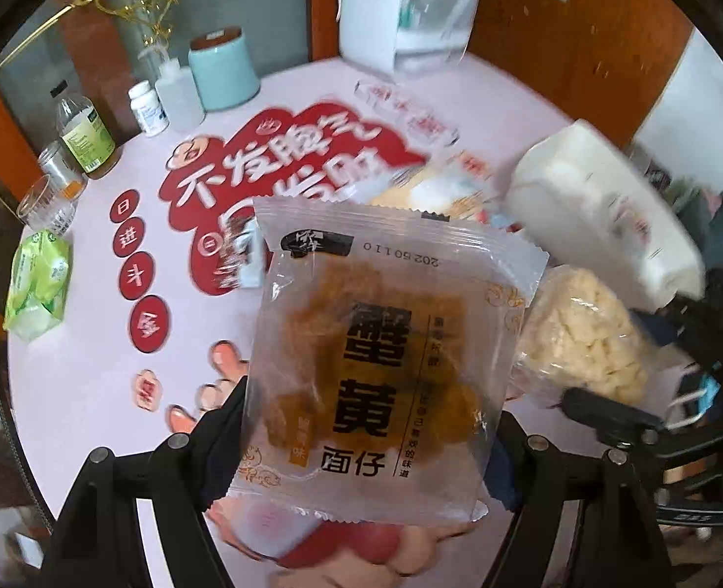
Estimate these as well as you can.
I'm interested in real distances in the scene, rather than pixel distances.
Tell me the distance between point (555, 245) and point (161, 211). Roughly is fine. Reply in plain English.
The distance of point (555, 245) from point (161, 211) is about 48 centimetres.
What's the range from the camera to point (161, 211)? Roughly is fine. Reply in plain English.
The distance between the camera and point (161, 211) comes out to 31 centimetres.
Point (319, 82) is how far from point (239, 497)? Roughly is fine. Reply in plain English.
The segment joining point (239, 497) and point (319, 82) has a length of 61 centimetres.
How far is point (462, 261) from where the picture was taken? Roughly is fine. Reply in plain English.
From the look of it, point (462, 261) is 9 centimetres from the camera.
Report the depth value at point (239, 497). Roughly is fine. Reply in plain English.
The estimated depth of point (239, 497) from the camera is 20 centimetres.
